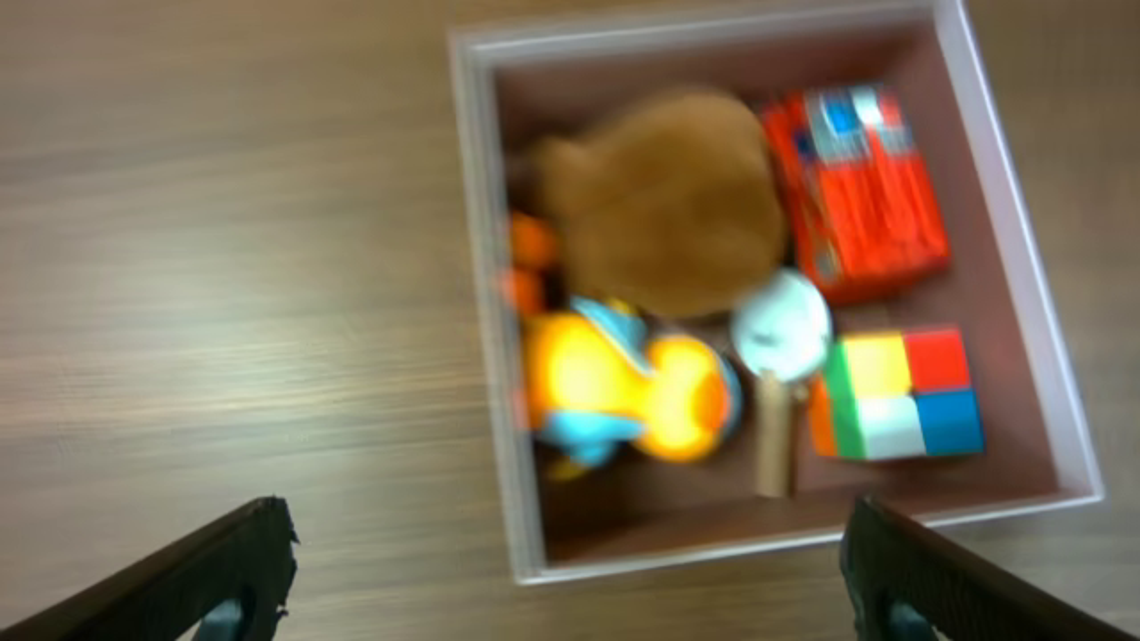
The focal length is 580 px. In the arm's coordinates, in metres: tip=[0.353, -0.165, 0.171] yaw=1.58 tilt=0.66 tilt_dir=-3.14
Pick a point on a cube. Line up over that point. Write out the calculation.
Cube: at (893, 406)
Going straight down, the gripper lands at: (564, 475)
Offset right in the image ~ 0.130 m
Offset up in the image ~ 0.028 m
Image right, in the arm's axes = (cos(yaw), sin(yaw)) = (cos(1.58), sin(1.58)) = (-0.009, 1.000)
Image up, in the arm's axes = (-sin(yaw), cos(yaw)) = (-1.000, -0.009)
Move = offset right * image right + offset up * image up = 0.130 * (-0.009, 1.000) + 0.028 * (-1.000, -0.009) = (-0.029, 0.130) m
Target = tip + move = (0.353, -0.165) + (-0.029, 0.130) = (0.324, -0.035) m
Distance to move = sqrt((-0.029)**2 + 0.130**2) = 0.133 m
Lined up already (within 0.02 m)? 0.133 >= 0.02, so no
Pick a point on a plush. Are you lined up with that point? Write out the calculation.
Plush: at (659, 202)
Going straight down, the gripper lands at: (564, 475)
Offset right in the image ~ 0.034 m
Offset up in the image ~ 0.102 m
Image right, in the arm's axes = (cos(yaw), sin(yaw)) = (cos(1.58), sin(1.58)) = (-0.009, 1.000)
Image up, in the arm's axes = (-sin(yaw), cos(yaw)) = (-1.000, -0.009)
Move = offset right * image right + offset up * image up = 0.034 * (-0.009, 1.000) + 0.102 * (-1.000, -0.009) = (-0.102, 0.033) m
Target = tip + move = (0.353, -0.165) + (-0.102, 0.033) = (0.251, -0.132) m
Distance to move = sqrt((-0.102)**2 + 0.033**2) = 0.107 m
Lined up (within 0.02 m)? 0.107 >= 0.02, so no
